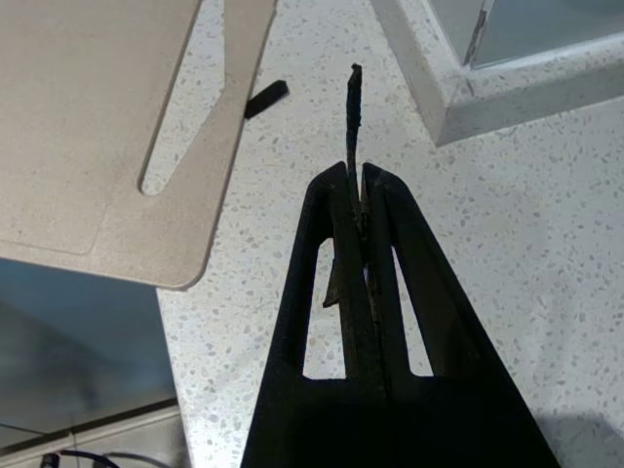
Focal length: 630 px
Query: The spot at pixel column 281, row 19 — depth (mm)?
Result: It's roughly 387 millimetres from the lens.
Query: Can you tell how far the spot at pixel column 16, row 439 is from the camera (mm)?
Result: It's about 1036 millimetres away.
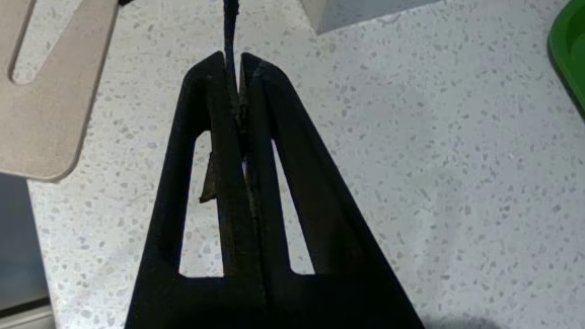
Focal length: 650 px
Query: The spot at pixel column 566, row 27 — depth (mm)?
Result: It's roughly 373 millimetres from the lens.
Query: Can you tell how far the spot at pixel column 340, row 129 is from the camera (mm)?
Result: It's about 345 millimetres away.
